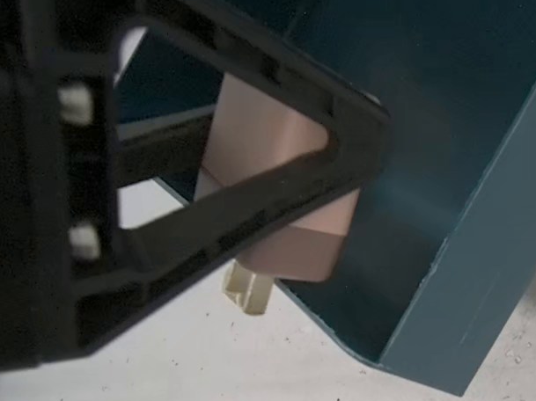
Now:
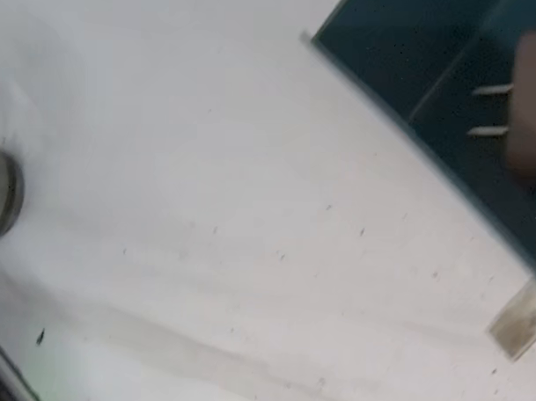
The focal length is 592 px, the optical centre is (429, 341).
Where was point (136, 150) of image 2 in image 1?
hidden
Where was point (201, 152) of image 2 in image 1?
hidden
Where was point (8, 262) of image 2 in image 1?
out of view
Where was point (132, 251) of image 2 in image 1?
[67, 397]
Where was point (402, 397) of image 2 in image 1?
out of view
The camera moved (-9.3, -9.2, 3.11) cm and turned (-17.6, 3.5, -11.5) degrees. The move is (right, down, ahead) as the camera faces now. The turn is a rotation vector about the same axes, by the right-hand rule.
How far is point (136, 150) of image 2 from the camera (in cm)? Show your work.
In image 1: hidden, so can't triangulate
Depth: about 36.2 cm
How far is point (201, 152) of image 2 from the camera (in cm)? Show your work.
In image 1: hidden, so can't triangulate
Depth: about 34.5 cm
